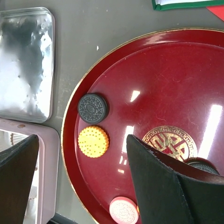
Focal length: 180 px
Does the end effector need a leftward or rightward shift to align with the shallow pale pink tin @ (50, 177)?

left

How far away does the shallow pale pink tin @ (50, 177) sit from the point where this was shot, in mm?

301 mm

